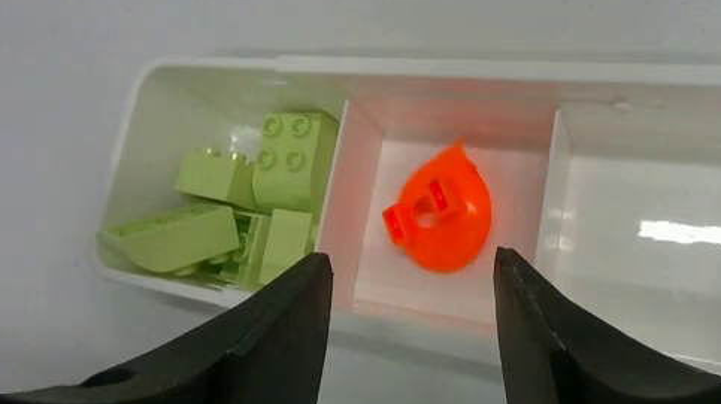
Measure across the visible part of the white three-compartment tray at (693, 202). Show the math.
Actual span: about 9.8 cm
Opposite edges: (482, 362), (492, 61)
Span in pixels = sqrt((492 - 482)^2 + (362 - 61)^2) = 301 px
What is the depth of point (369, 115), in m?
0.255
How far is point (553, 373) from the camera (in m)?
0.074
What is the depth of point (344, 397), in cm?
25.7
